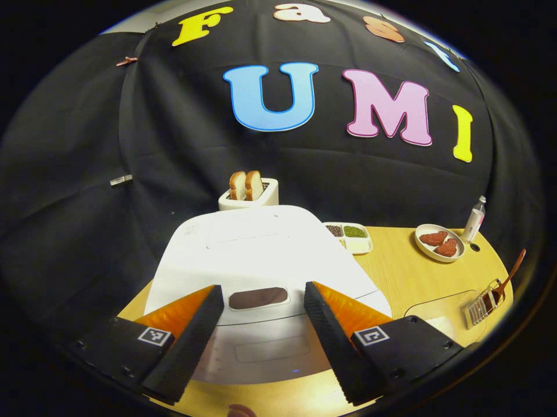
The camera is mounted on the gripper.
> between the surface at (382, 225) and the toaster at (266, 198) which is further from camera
My answer is the surface at (382, 225).
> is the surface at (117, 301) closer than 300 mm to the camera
no
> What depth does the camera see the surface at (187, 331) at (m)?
Close to 0.073 m.
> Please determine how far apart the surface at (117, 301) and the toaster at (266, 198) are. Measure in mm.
They're about 854 mm apart.
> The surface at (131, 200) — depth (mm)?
625 mm or so.
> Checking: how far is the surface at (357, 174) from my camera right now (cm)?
I'd estimate 59.5 cm.
